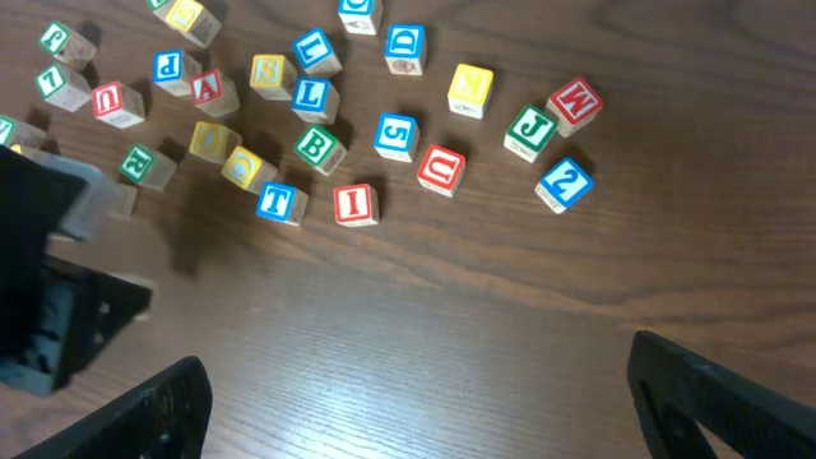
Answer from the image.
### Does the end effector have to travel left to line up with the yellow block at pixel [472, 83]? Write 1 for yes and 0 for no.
0

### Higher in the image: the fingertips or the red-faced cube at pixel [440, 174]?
the red-faced cube at pixel [440, 174]

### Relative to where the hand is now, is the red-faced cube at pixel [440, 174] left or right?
right

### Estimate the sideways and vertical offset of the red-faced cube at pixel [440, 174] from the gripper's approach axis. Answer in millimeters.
right by 27, down by 27

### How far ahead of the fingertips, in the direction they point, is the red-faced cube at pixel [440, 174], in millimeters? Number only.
245

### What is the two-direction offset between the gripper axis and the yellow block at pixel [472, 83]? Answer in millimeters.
right by 53, up by 38

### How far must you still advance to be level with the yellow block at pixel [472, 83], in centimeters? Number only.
28

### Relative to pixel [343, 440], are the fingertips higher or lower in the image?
higher

